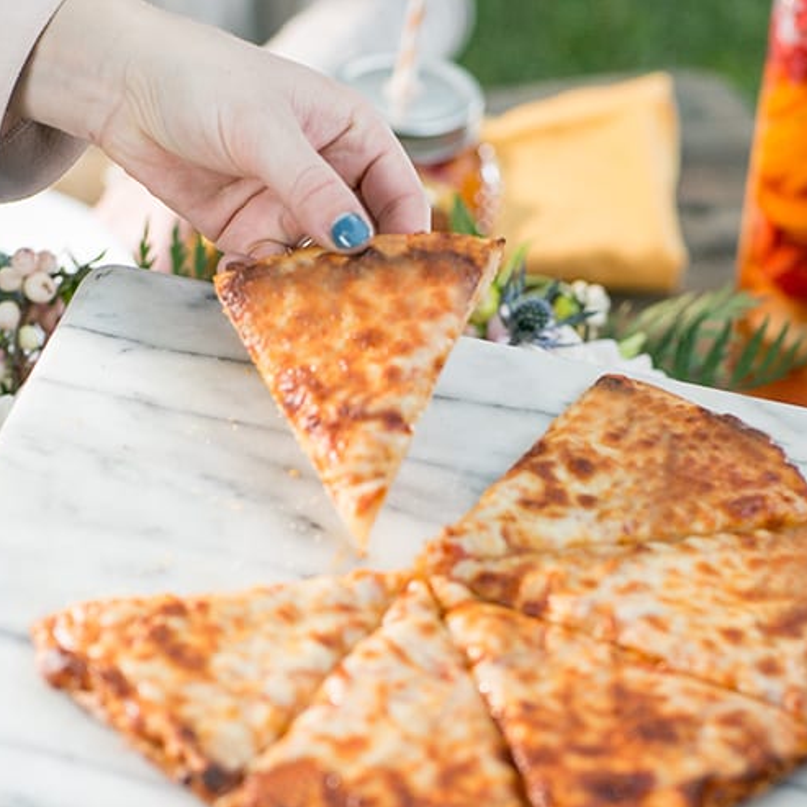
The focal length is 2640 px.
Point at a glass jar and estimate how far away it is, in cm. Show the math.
Position in the image: (437, 135)
Edges: (385, 56), (493, 229)
Apparent size = √((493 - 385)² + (229 - 56)²) = 204 px
Physical size ≈ 10.8 cm
Depth = focal length · physical size / apparent size = 2640 · 10.8 / 204 = 139.8 cm
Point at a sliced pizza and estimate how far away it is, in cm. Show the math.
Position in the image: (632, 482)
Edges: (429, 547), (786, 459)
Apparent size = √((786 - 429)² + (547 - 459)²) = 368 px
Physical size ≈ 15.1 cm
Depth = focal length · physical size / apparent size = 2640 · 15.1 / 368 = 108.3 cm
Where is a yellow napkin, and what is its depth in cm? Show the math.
Position in the image: (595, 184)
Edges: (567, 92), (627, 290)
Apparent size = √((627 - 567)² + (290 - 92)²) = 207 px
Physical size ≈ 12.2 cm
Depth = focal length · physical size / apparent size = 2640 · 12.2 / 207 = 155.6 cm
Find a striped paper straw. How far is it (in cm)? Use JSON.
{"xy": [410, 36], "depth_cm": 136.0}
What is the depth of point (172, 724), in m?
0.967
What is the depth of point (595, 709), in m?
0.989
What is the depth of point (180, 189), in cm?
120.8
